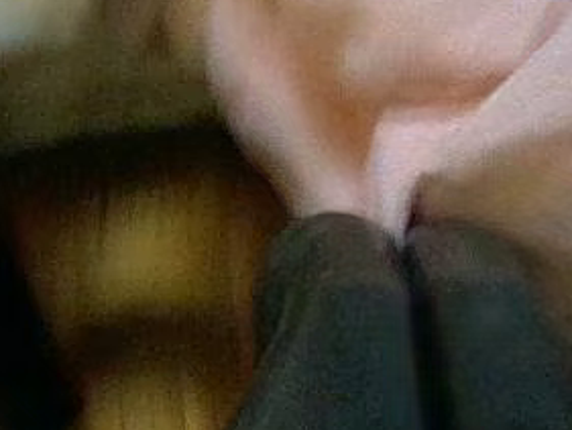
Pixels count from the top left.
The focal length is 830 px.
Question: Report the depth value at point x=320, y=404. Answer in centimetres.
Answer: That's 5.8 cm.

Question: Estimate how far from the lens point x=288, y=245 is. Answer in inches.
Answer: Roughly 3.3 in from the viewpoint.

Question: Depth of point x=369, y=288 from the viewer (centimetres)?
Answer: Maybe 6.8 cm.

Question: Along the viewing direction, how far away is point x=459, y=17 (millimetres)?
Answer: Its depth is about 106 mm.

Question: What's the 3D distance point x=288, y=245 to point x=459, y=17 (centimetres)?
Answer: Looks like 4.3 cm.

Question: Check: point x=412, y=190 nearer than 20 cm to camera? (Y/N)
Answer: Y

